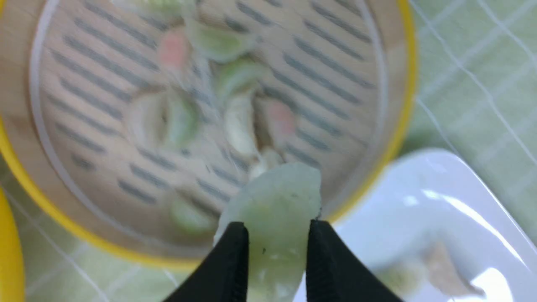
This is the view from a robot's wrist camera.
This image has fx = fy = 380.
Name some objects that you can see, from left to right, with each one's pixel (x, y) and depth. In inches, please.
- yellow container: [11, 272]; 8.1 in
- pink dumpling: [174, 49]; 9.9 in
- white dumpling: [239, 116]; 9.8 in
- white dumpling: [269, 159]; 9.7 in
- pink dumpling: [280, 119]; 9.8 in
- round steamer basket: [345, 70]; 10.7 in
- white plate: [424, 196]; 11.8 in
- brown food piece: [443, 275]; 11.5 in

